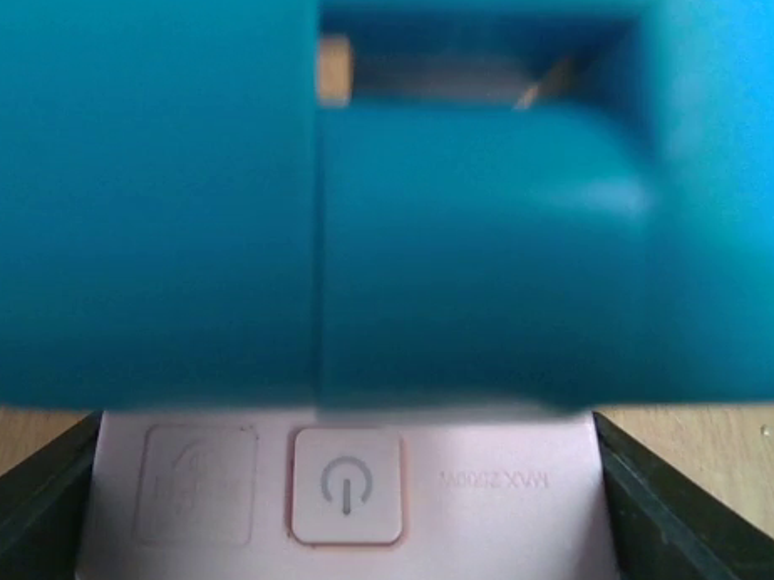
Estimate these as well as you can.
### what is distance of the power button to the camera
7.3 centimeters

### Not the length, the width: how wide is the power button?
1.2 centimeters

